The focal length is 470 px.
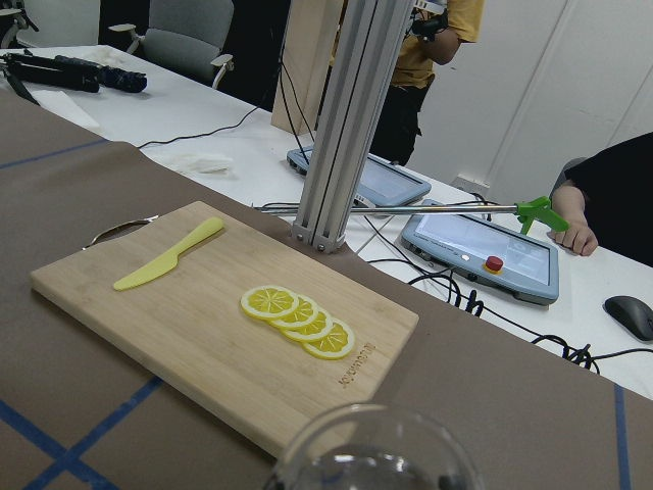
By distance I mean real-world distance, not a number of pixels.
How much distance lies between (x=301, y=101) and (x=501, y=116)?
4.441 feet

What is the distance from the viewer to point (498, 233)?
0.990 metres

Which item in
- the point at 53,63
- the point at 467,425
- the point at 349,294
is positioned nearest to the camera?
the point at 467,425

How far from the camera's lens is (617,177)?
4.025ft

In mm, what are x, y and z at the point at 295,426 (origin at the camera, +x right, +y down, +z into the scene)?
(-26, 146, 378)

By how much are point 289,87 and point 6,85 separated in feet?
2.154

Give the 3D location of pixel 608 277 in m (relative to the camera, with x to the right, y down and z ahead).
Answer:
(0.603, 0.073, 1.012)

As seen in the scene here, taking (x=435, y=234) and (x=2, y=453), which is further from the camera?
(x=435, y=234)

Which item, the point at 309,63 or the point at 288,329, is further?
the point at 309,63

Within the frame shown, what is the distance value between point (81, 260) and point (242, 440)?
0.252m

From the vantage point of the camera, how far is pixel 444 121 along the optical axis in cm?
235.8

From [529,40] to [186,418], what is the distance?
2220mm

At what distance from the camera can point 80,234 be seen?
544 mm

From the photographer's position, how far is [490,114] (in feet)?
7.412

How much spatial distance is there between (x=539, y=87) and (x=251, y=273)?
2.045m

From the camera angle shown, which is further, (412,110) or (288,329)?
(412,110)

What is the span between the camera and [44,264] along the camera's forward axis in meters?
0.488

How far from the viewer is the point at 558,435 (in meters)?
0.459

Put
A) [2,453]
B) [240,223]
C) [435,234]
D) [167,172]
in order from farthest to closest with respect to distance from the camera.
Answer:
[435,234]
[167,172]
[240,223]
[2,453]

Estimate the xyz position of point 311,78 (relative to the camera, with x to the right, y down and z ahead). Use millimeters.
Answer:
(-42, -430, 1229)

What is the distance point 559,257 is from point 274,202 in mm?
630

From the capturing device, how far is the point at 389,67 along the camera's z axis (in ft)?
1.647

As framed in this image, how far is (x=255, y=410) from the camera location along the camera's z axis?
381 millimetres
